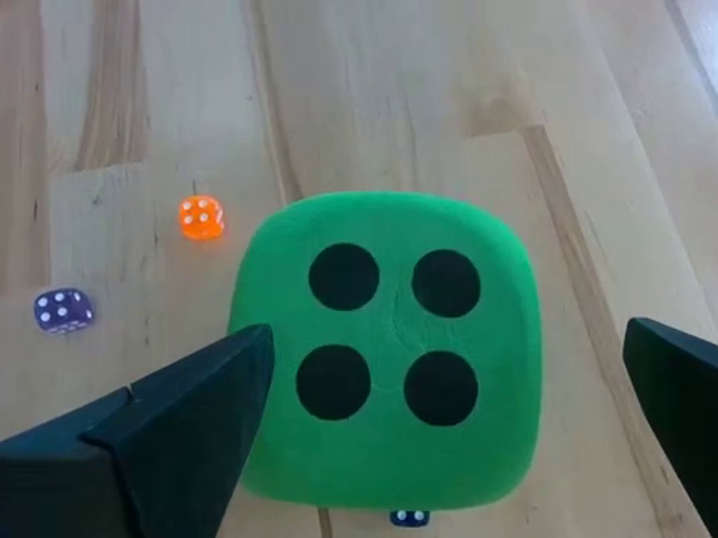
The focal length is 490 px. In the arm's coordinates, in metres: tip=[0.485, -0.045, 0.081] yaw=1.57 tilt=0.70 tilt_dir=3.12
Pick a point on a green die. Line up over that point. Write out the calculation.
Green die: pixel (385, 277)
Going straight down, the gripper lands at: (458, 353)
Offset right in the image ≈ -0.018 m
Offset up in the image ≈ 0.019 m
Image right, in the arm's axes = (cos(yaw), sin(yaw)) = (cos(1.57), sin(1.57)) = (0.001, 1.000)
Image up, in the arm's axes = (-sin(yaw), cos(yaw)) = (-1.000, 0.001)
Move = offset right * image right + offset up * image up = -0.018 * (0.001, 1.000) + 0.019 * (-1.000, 0.001) = (-0.019, -0.018) m
New position = tip + move = (0.485, -0.045) + (-0.019, -0.018) = (0.466, -0.063) m
Length of the move = sqrt((-0.019)^2 + (-0.018)^2) = 0.026 m
Lined up before the move (within 0.02 m)? 0.026 >= 0.02, so no
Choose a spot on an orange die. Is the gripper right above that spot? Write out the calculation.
Orange die: pixel (202, 214)
Going straight down, the gripper lands at: (458, 353)
Offset right in the image ≈ -0.093 m
Offset up in the image ≈ 0.063 m
Image right, in the arm's axes = (cos(yaw), sin(yaw)) = (cos(1.57), sin(1.57)) = (0.001, 1.000)
Image up, in the arm's axes = (-sin(yaw), cos(yaw)) = (-1.000, 0.001)
Move = offset right * image right + offset up * image up = -0.093 * (0.001, 1.000) + 0.063 * (-1.000, 0.001) = (-0.063, -0.093) m
New position = tip + move = (0.485, -0.045) + (-0.063, -0.093) = (0.422, -0.138) m
Length of the move = sqrt((-0.063)^2 + (-0.093)^2) = 0.112 m
Lined up (within 0.02 m)? 0.112 >= 0.02, so no
